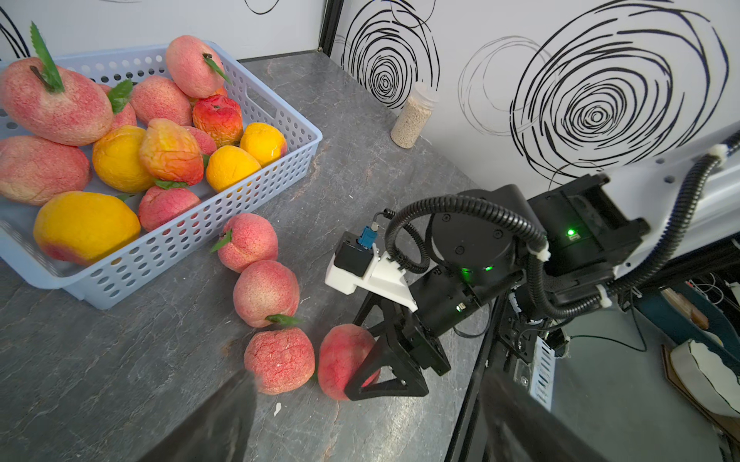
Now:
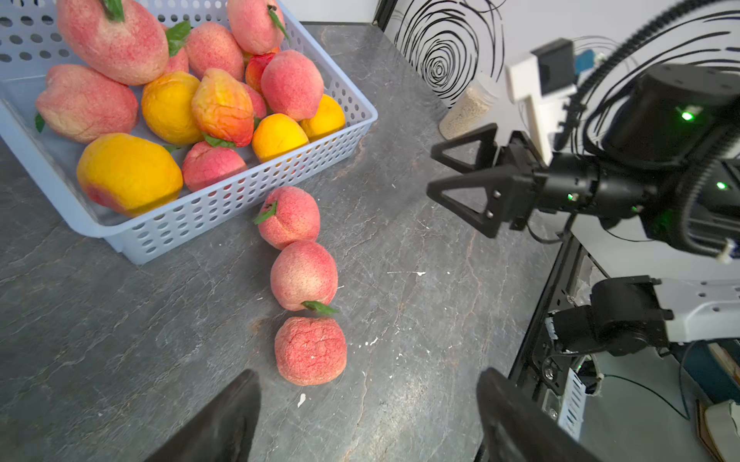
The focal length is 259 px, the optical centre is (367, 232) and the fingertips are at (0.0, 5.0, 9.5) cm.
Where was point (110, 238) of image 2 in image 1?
[69, 288]
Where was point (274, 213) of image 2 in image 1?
[230, 240]
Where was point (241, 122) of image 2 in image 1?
[188, 163]
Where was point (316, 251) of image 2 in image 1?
[272, 268]
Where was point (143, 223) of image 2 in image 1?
[101, 269]
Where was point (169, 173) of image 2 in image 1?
[125, 220]
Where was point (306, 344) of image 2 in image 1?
[272, 354]
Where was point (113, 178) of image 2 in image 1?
[70, 233]
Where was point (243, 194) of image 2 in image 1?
[199, 228]
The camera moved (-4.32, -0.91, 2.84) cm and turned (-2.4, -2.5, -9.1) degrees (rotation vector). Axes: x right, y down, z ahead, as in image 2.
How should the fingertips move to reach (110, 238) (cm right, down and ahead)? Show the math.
Same point in image 1: (69, 288)
Lens distortion: small
With the camera's turn undone = (69, 288) rotated by (2.4, 2.5, 9.1) degrees = (91, 230)
Parallax in x = 91 - 110 = -19 px
Pixels from centre = 91 - 367 = -276 px
Depth = (focal length · move right - pixels from centre · move ahead) / parallax = (259 · (-4.32) - (-276) · 2.84) / (-19) = (-1118.88 - (-783.84)) / (-19) = -335.04 / (-19) = 17.6 cm
Right of the camera = (x - centre x) · depth / focal length = (110 - 367) · 17.6 / 259 = -17.5 cm
Down from the camera = (y - centre y) · depth / focal length = (238 - 232) · 17.6 / 259 = 0.4 cm
Offset = (right, down, depth) - fingertips = (-17.5, 0.4, 17.6) - (0.0, 5.0, 9.5) = (-17.5, -4.6, 8.1) cm
Is that point where the fingertips would close? no
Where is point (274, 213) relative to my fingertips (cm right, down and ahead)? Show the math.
Same point in image 1: (230, 240)
Lens distortion: small
With the camera's turn undone = (230, 240) rotated by (2.4, 2.5, 9.1) degrees = (245, 209)
Parallax in x = 245 - 274 = -29 px
Pixels from centre = 245 - 367 = -122 px
Depth = (focal length · move right - pixels from centre · move ahead) / parallax = (259 · (-4.32) - (-122) · 2.84) / (-29) = (-1118.88 - (-346.48)) / (-29) = -772.4 / (-29) = 26.6 cm
Right of the camera = (x - centre x) · depth / focal length = (274 - 367) · 26.6 / 259 = -9.6 cm
Down from the camera = (y - centre y) · depth / focal length = (213 - 232) · 26.6 / 259 = -2.0 cm
Offset = (right, down, depth) - fingertips = (-9.6, -2.0, 26.6) - (0.0, 5.0, 9.5) = (-9.6, -7.0, 17.1) cm
Is that point where the fingertips would close? no
